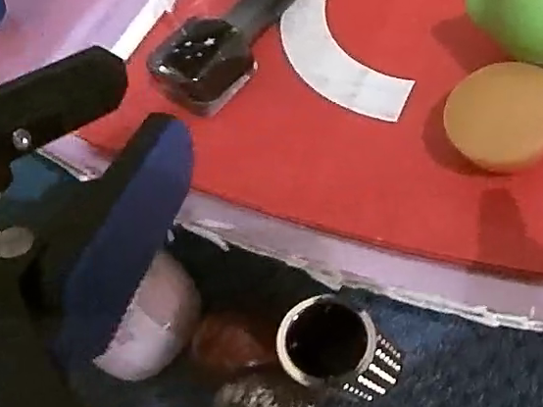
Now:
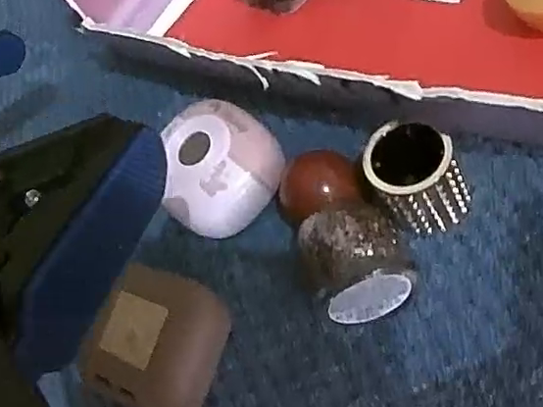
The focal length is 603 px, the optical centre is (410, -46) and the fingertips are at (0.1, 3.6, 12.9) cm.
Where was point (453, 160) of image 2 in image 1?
[378, 348]
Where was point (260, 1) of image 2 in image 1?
[177, 97]
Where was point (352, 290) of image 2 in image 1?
out of view
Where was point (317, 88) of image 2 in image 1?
[225, 251]
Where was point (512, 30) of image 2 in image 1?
[456, 165]
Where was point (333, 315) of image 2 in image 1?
out of view
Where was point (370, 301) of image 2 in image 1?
out of view
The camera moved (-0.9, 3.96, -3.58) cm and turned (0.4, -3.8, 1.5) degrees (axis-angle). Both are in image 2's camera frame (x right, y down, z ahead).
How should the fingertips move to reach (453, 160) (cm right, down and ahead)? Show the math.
Match in image 1: (378, 348)
Lens distortion: too large to triangulate
Depth by eye ≈ 15.7 cm
Right of the camera ≈ 1.1 cm
Down from the camera ≈ 5.6 cm
From the fingertips = (right, down, depth) - fingertips = (1.1, 5.6, 15.7) - (0.1, 3.6, 12.9) = (1.0, 2.0, 2.8) cm
Between the fingers? no
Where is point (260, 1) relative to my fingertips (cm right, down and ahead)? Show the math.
Match in image 1: (177, 97)
Lens distortion: too large to triangulate
Depth by eye ≈ 26.3 cm
Right of the camera ≈ -6.7 cm
Down from the camera ≈ 2.1 cm
From the fingertips = (right, down, depth) - fingertips = (-6.7, 2.1, 26.3) - (0.1, 3.6, 12.9) = (-6.8, -1.5, 13.4) cm
Between the fingers? no
